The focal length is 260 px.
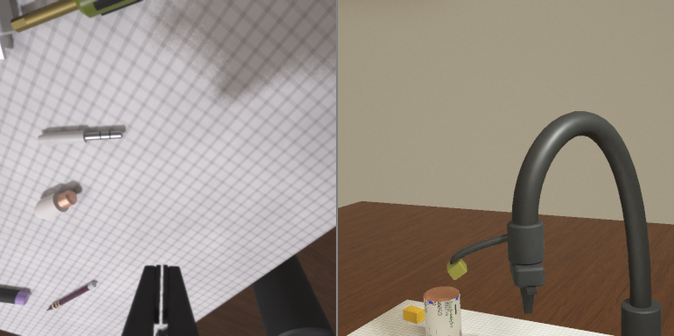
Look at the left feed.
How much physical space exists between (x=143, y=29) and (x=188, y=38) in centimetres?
3.0

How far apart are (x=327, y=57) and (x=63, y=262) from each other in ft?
1.047

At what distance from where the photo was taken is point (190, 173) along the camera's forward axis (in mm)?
232

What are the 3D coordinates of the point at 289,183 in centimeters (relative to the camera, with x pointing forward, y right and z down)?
(23.7, 11.0, 1.4)

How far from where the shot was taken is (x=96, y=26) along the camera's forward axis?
0.170 metres

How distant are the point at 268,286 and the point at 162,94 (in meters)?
0.357

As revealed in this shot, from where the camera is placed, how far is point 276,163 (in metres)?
0.225

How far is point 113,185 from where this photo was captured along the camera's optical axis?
0.789 feet

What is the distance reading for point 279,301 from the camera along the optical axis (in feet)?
1.247

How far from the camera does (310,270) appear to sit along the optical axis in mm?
1682

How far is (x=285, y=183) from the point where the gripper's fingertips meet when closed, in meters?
0.156

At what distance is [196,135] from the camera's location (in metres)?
0.212

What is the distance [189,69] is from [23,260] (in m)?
0.279

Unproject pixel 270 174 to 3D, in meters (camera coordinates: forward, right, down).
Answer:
(0.232, 0.090, 0.006)

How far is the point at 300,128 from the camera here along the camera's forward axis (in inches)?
8.16

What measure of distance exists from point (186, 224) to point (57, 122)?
154 mm

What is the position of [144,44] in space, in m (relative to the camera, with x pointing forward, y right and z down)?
(0.176, -0.016, -0.083)

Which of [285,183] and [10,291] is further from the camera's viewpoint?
[10,291]

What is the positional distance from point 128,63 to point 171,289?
146 millimetres

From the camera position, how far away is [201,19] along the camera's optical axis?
16.7 cm

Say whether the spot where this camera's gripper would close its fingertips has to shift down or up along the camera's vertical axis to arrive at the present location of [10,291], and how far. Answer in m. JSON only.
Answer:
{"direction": "down", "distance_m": 0.101}
